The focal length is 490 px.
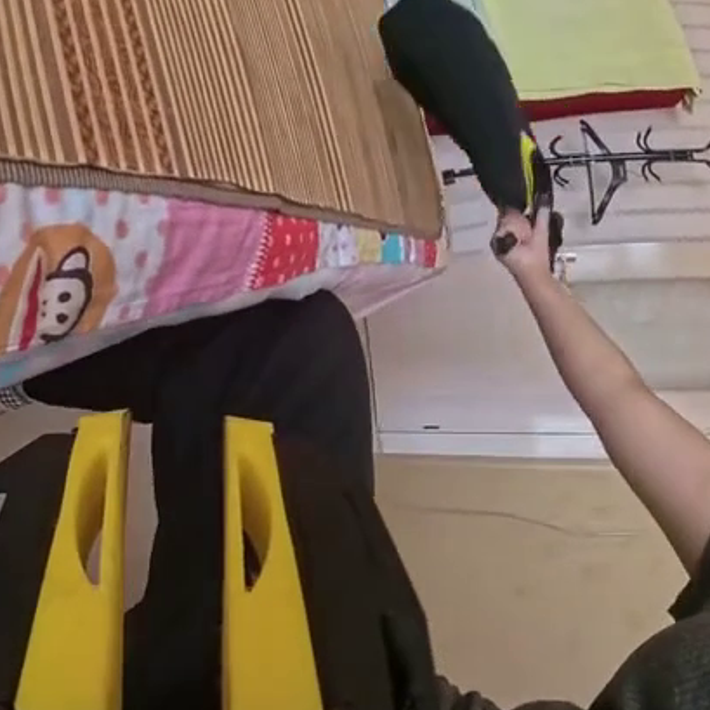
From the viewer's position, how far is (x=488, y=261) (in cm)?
243.3

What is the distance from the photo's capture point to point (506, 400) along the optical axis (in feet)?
8.54

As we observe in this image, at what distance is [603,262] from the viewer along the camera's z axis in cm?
228.6

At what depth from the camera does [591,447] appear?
8.278 ft

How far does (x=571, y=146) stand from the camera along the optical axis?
6.965ft

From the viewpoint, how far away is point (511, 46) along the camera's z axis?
1855 mm
